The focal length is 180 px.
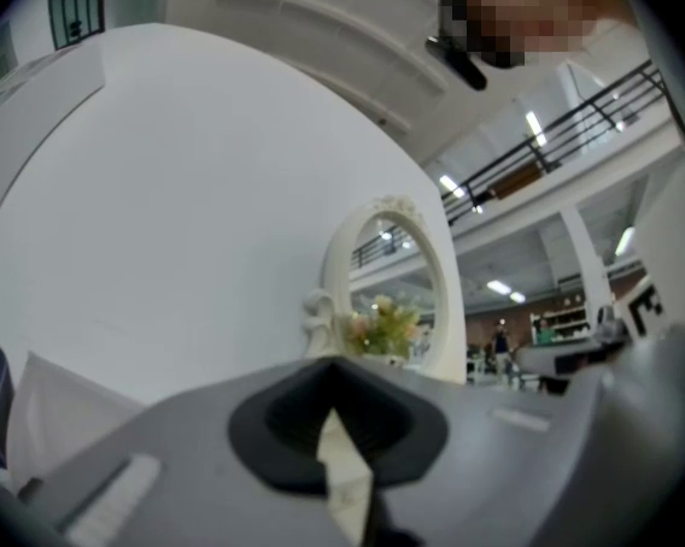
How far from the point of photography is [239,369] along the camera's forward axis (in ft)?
1.042

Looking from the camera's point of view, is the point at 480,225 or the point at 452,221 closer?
the point at 480,225

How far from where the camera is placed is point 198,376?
0.273m

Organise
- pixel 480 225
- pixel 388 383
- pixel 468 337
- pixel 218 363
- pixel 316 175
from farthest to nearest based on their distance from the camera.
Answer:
1. pixel 468 337
2. pixel 480 225
3. pixel 316 175
4. pixel 218 363
5. pixel 388 383

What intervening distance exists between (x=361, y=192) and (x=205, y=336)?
651mm

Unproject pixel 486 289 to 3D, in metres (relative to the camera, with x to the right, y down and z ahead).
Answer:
(4.051, 0.478, 4.429)

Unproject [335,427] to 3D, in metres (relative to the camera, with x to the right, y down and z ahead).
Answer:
(-0.009, 0.333, 0.327)

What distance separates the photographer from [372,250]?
0.571 meters

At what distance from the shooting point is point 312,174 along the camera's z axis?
1.788ft

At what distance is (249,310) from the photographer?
358mm

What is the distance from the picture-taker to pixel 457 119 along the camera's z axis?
294.6 centimetres

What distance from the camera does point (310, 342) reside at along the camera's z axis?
39.1 cm

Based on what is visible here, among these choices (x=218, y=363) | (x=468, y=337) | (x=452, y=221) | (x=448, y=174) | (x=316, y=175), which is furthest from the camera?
(x=468, y=337)

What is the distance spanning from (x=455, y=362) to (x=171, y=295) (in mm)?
896

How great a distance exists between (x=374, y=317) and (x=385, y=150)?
0.941m

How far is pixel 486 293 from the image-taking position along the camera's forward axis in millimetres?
4685

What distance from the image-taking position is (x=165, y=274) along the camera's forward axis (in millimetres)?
284

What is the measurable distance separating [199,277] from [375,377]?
0.397 meters

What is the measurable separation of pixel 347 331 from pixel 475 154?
6.133 metres

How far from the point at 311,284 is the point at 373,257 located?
224mm

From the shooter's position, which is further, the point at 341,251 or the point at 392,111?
the point at 392,111

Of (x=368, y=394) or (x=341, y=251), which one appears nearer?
(x=368, y=394)

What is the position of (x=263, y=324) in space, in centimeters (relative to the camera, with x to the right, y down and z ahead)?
(-17.0, 11.2, 36.5)
